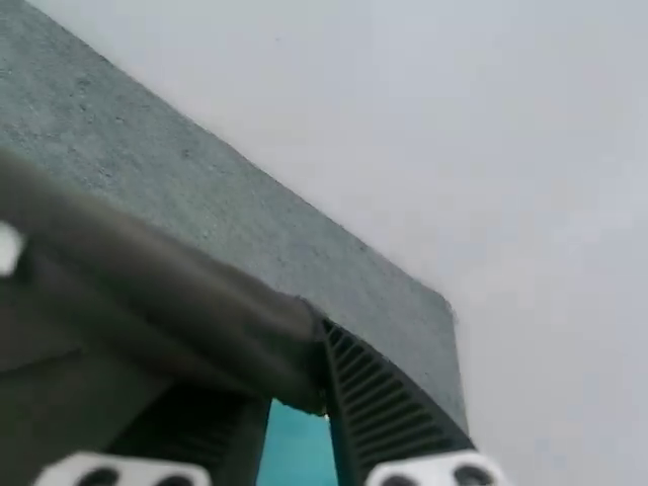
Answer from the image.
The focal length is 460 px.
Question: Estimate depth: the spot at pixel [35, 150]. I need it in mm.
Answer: 349 millimeters.

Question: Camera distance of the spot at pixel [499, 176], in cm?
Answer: 53.3 centimeters.

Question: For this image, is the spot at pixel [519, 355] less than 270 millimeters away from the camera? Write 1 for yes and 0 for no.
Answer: 0

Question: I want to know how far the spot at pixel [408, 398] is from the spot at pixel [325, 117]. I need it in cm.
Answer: 44.8 centimeters.

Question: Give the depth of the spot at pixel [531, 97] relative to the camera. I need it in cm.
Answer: 46.2 centimeters.

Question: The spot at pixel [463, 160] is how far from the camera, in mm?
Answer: 527 millimeters.

